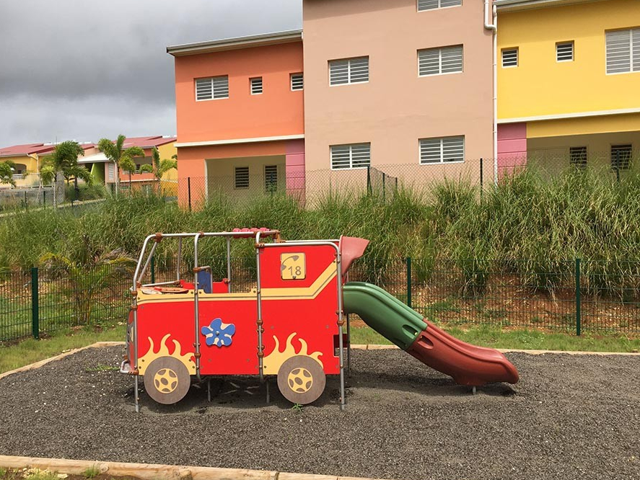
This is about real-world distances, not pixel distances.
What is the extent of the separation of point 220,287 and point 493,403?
3.57 meters

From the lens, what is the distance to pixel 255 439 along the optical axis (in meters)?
4.69

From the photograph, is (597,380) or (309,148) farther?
(309,148)

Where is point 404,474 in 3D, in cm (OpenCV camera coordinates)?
(64, 178, 396)

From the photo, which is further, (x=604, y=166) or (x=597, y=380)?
(x=604, y=166)

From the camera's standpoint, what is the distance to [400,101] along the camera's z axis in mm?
18730

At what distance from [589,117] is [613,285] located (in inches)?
360

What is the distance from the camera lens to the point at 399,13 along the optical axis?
1868cm

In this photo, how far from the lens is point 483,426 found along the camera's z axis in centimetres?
488

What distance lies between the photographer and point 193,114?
21.9m

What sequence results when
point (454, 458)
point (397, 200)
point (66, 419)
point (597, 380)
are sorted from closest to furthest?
point (454, 458) → point (66, 419) → point (597, 380) → point (397, 200)

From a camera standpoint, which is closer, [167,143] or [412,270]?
[412,270]

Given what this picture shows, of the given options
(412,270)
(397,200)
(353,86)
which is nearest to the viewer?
(412,270)

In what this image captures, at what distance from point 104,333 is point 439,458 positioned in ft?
24.8

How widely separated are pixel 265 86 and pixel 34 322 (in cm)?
1424

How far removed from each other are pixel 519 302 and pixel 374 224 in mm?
4066

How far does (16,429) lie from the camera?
4986 mm

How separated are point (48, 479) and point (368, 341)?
5.77 meters

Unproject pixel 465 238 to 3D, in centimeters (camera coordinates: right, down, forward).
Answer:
(348, -4, 1242)

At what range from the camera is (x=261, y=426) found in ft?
16.4

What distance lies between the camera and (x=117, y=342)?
341 inches

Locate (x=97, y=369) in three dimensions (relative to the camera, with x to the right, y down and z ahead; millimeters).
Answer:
(-2999, 1747, 6977)

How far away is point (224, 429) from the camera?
4931 mm
